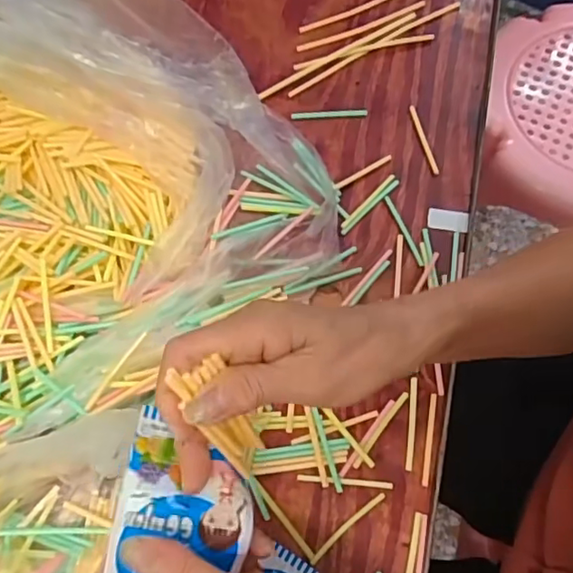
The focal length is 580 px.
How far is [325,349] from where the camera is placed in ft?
0.874

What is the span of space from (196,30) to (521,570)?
1.470ft

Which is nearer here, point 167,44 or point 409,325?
point 409,325

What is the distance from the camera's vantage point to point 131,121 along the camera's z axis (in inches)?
17.24

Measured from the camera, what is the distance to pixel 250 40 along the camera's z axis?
529 mm

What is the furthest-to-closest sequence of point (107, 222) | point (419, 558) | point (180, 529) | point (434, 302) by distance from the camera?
point (107, 222) → point (419, 558) → point (434, 302) → point (180, 529)

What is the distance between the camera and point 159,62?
44.7cm

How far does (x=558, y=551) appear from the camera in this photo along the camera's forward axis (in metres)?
0.366

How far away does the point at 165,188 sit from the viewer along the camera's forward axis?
1.452 ft

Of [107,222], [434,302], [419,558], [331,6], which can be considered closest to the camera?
[434,302]

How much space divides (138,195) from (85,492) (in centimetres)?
21.1

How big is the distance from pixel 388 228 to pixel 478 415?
0.608 feet

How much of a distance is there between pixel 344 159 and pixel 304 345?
0.244m

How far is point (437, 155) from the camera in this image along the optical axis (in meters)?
0.471

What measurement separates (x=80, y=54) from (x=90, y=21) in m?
0.026

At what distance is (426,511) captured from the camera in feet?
1.182

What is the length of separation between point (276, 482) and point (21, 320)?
0.204 metres

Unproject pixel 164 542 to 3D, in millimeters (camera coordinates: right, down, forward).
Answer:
(-53, 113, 246)

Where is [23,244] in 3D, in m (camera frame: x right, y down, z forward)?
(-0.183, -0.026, 0.419)

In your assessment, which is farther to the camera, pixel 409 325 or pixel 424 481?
pixel 424 481

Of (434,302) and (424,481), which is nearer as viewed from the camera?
(434,302)

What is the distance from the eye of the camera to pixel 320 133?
1.583 ft

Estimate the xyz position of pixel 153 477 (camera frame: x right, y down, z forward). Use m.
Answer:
(-0.063, 0.093, 0.273)
